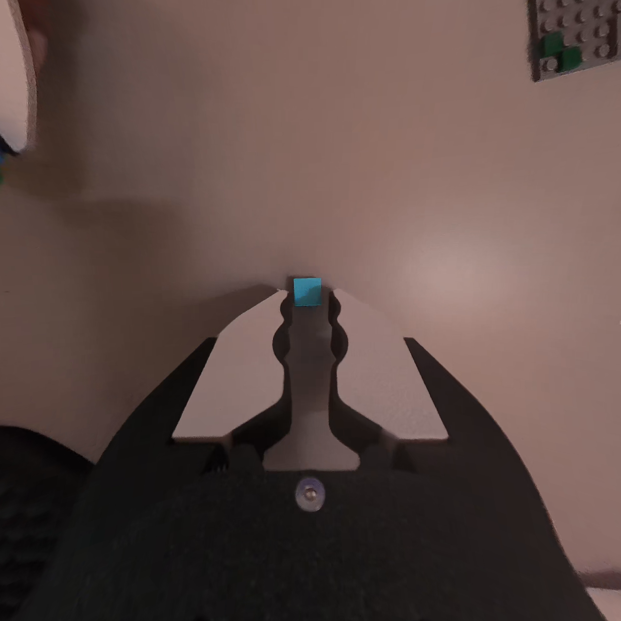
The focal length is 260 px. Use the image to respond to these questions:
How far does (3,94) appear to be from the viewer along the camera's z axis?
0.07 metres

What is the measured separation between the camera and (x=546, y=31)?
4.78 inches

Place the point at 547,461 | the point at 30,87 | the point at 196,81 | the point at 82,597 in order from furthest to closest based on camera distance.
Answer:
the point at 547,461 > the point at 196,81 > the point at 30,87 > the point at 82,597

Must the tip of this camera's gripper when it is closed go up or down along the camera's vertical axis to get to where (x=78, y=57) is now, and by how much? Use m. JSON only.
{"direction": "up", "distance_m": 0.113}

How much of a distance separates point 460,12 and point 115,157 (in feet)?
0.60

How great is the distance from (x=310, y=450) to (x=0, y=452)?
6.98 inches

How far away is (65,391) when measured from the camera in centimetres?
15.8

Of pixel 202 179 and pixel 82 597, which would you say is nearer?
pixel 82 597

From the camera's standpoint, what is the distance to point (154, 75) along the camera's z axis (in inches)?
4.98

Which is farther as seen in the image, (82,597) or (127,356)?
(127,356)

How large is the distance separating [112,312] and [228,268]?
0.236 feet

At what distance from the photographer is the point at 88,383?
157mm

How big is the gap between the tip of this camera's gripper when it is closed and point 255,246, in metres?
0.04

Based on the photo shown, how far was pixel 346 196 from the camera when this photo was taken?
139 mm

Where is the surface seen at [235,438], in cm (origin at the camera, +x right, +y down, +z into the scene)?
(-1.8, 3.1, 6.4)

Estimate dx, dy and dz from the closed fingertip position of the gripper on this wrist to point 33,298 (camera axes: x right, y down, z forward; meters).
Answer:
(-0.156, 0.002, 0.003)

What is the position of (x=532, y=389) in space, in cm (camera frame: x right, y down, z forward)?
(13.8, 4.9, 16.2)

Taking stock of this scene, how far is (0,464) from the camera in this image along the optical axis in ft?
0.48

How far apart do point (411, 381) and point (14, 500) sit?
23.0cm

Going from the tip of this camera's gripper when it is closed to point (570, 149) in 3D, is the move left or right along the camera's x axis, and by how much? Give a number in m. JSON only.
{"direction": "right", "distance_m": 0.135}

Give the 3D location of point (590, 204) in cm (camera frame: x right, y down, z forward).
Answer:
(15.1, -5.7, 14.0)

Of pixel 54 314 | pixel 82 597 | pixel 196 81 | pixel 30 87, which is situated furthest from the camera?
pixel 54 314

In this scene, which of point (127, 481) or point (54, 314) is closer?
point (127, 481)

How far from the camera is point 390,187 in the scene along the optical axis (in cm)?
13.8

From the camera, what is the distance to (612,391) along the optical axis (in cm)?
16.2

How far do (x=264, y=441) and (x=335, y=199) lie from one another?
120mm

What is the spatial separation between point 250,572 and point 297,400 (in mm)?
122
